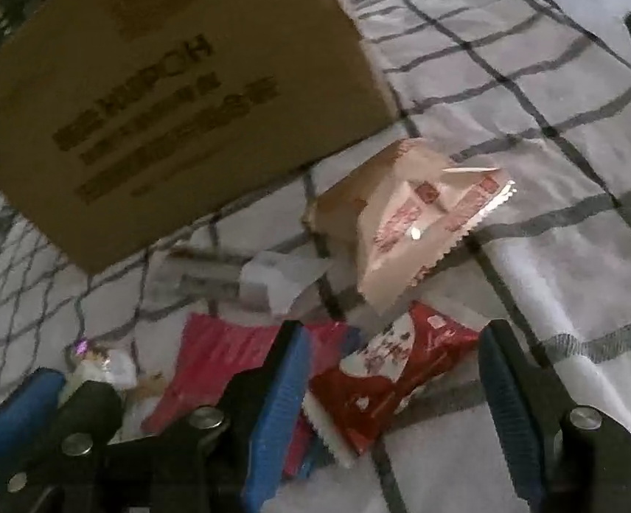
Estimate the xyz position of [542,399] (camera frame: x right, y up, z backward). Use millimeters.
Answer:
(43, -30, -79)

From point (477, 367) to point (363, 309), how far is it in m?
0.049

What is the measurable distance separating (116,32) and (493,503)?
22.4cm

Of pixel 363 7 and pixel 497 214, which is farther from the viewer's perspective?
pixel 363 7

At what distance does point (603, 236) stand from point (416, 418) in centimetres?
8.8

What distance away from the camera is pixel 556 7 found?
0.227 meters

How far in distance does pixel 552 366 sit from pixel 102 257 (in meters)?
0.264

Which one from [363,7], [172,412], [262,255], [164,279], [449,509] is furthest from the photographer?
[363,7]

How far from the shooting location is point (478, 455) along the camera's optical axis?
11.7cm

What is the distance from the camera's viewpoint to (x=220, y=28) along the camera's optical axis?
0.177 metres

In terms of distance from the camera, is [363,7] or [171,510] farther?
[363,7]

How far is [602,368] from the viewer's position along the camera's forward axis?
110mm

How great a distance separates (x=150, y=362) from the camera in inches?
8.20

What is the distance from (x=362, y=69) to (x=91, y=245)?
19.7cm

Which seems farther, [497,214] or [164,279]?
[164,279]

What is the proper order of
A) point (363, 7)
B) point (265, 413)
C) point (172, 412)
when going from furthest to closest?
point (363, 7) > point (172, 412) > point (265, 413)

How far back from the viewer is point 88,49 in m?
0.175

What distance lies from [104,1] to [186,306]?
0.147 m

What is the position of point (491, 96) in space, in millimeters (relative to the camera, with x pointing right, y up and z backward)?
(87, 80, -206)

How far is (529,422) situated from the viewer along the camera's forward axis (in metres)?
0.074

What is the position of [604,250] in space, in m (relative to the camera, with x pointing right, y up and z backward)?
(0.096, 0.000, -0.130)

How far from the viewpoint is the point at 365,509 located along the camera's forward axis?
123mm

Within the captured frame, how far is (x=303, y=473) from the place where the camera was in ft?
0.450
